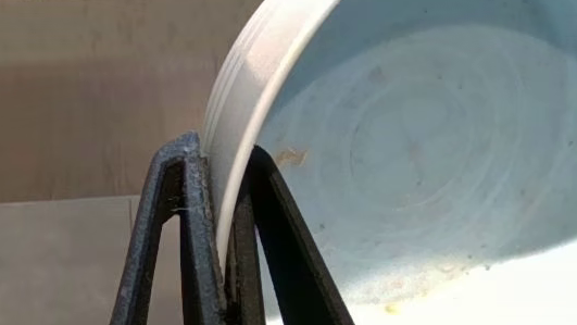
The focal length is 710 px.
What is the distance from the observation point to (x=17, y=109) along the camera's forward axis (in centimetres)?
139.5

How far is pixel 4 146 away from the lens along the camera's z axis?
1.318 metres

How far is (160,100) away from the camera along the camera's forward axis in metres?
1.467

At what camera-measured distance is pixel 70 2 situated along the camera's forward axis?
28.4 centimetres

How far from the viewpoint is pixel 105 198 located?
1264 mm

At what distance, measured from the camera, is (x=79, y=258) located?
3.830 feet
